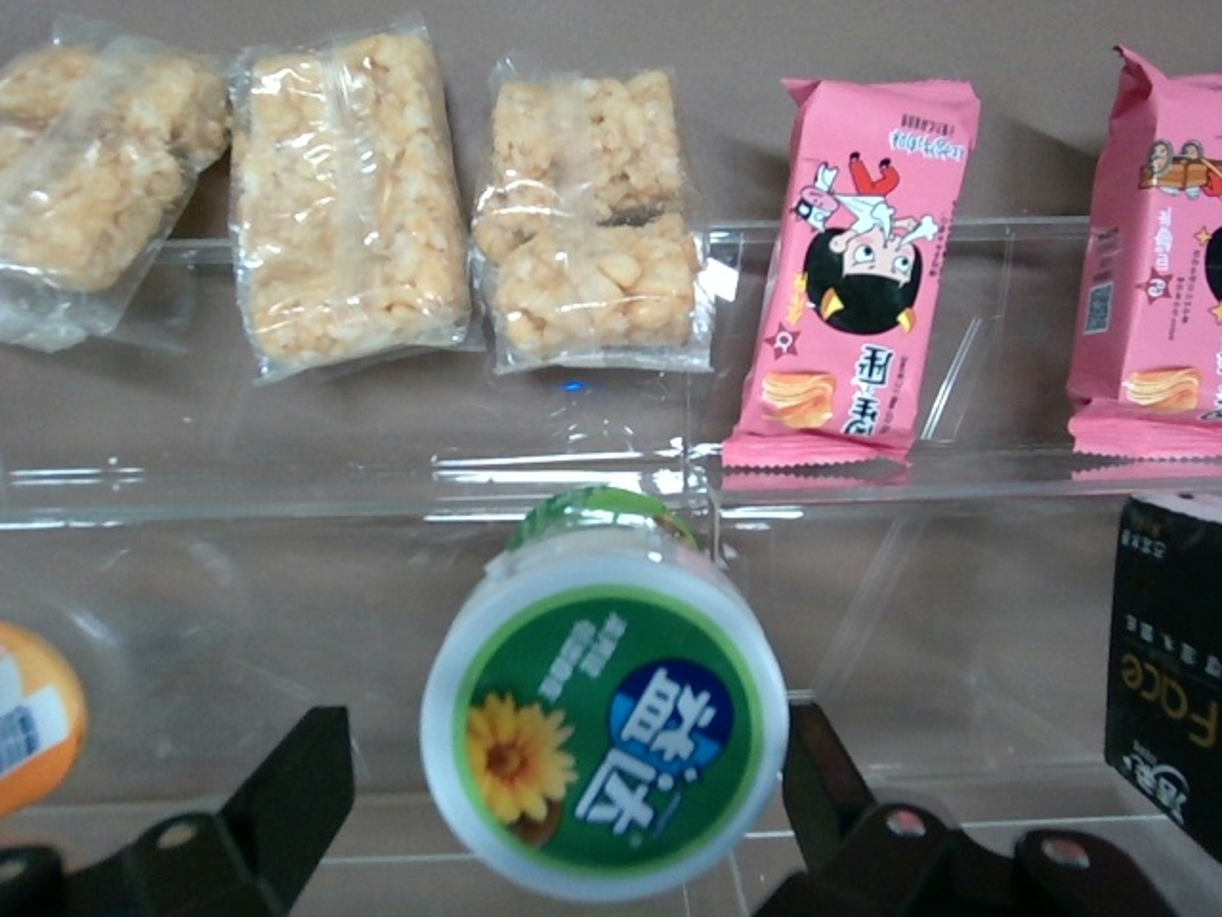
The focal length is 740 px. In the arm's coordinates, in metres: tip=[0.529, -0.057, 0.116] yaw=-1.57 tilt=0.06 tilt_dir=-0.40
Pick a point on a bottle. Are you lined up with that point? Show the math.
Bottle: pixel (564, 774)
Spot straight below the gripper: (573, 712)
Gap right in the picture ≈ 0.001 m
Gap up in the picture ≈ 0.010 m (measured parallel to the ground, though from here the point appears below the landing spot)
Picture right, in the arm's axes = (cos(yaw), sin(yaw)) = (cos(-1.57), sin(-1.57)) = (0.001, -1.000)
Picture up, in the arm's axes = (-sin(yaw), cos(yaw)) = (1.000, 0.001)
Move = gap right * picture right + gap up * picture up = 0.001 * (0.001, -1.000) + 0.010 * (1.000, 0.001) = (0.010, -0.001) m
New position = tip + move = (0.529, -0.057) + (0.010, -0.001) = (0.539, -0.058) m
Distance to move = sqrt(0.010^2 + (-0.001)^2) = 0.010 m
Lined up (within 0.02 m)? 0.010 < 0.02, so yes
